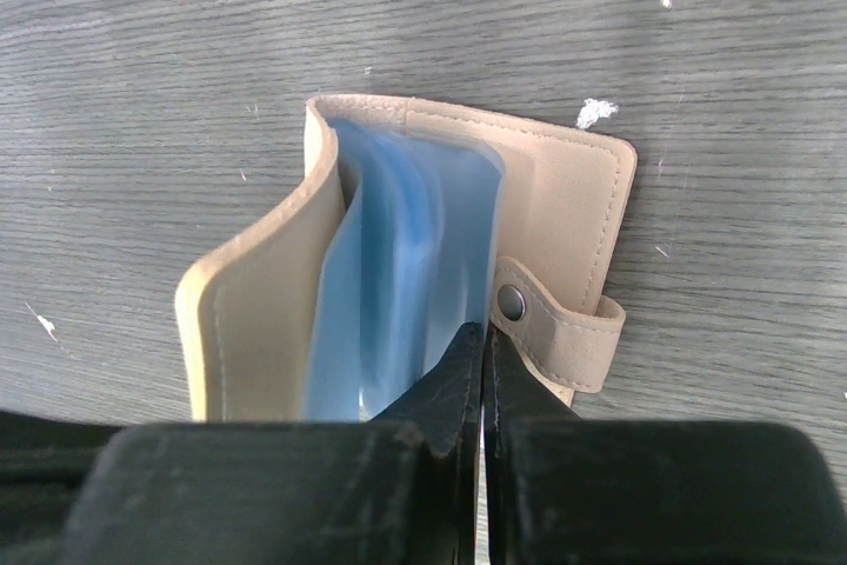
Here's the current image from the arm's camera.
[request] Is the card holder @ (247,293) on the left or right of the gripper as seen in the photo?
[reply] left
